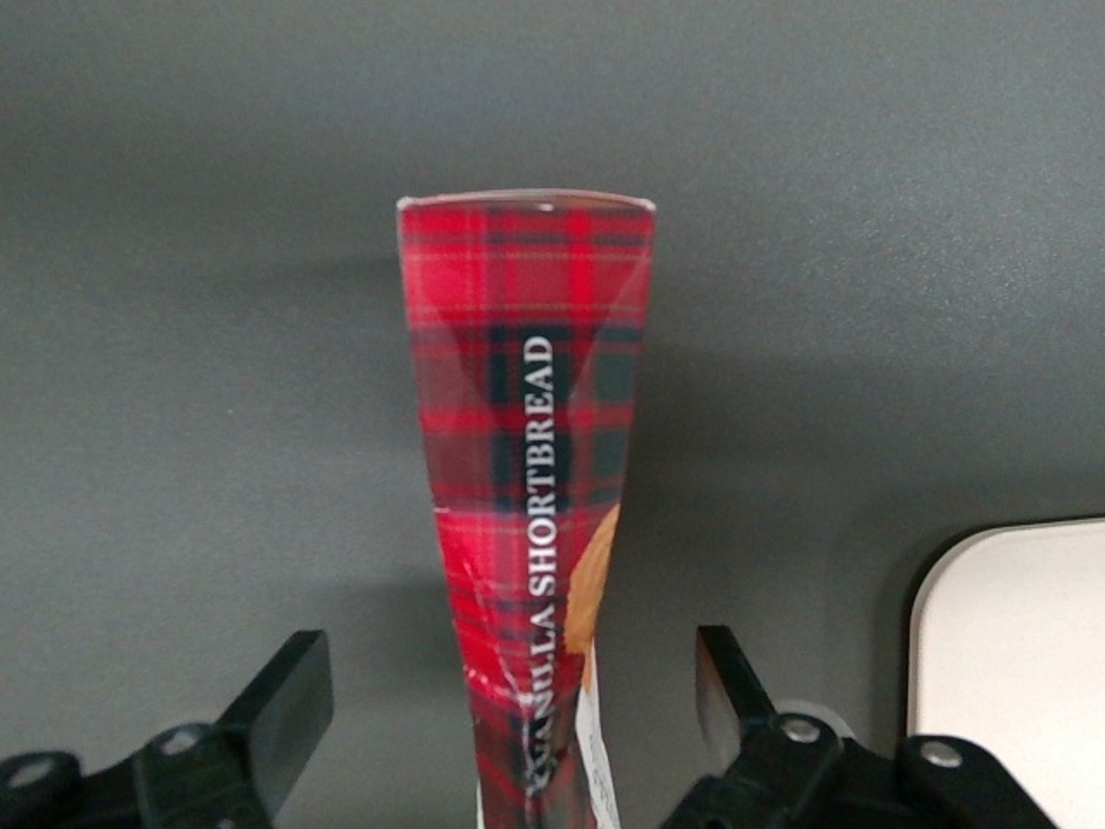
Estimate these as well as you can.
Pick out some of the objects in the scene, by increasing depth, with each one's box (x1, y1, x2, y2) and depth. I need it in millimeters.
red plaid shortbread box: [399, 190, 654, 829]; 95 mm
white plastic tray: [908, 520, 1105, 829]; 245 mm

